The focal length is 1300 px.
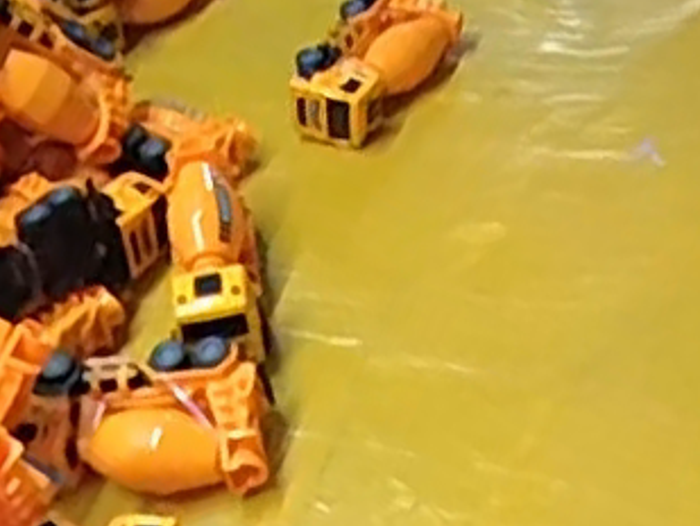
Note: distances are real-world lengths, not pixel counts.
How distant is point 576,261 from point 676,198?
64 mm

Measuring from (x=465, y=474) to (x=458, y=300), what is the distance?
0.297 ft

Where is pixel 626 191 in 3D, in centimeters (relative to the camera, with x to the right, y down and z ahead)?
(13.0, -3.3, 60.6)

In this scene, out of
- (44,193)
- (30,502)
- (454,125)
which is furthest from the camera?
(454,125)

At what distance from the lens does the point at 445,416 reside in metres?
0.524

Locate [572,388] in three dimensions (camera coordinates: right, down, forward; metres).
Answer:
(0.090, 0.051, 0.529)

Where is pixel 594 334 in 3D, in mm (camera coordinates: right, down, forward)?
(103, 30, 546)

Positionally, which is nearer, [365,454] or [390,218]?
[365,454]

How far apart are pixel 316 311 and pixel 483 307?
74 mm

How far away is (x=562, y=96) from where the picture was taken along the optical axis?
0.665 m

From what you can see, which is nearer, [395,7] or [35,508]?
[35,508]

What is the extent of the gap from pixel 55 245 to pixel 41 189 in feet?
0.121

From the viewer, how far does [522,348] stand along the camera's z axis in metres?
0.544

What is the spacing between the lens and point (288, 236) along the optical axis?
0.612 m

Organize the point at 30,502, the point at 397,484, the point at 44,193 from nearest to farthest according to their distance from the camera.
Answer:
the point at 30,502, the point at 397,484, the point at 44,193

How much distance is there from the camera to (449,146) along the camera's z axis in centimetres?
64.7

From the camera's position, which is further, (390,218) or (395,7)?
(395,7)

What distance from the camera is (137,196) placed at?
600 mm

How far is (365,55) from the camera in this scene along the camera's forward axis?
2.184 ft

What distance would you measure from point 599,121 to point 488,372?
0.173 m

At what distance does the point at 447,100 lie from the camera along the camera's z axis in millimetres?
680

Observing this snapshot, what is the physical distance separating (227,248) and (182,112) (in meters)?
0.121

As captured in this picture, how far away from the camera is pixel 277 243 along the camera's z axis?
61.0 cm
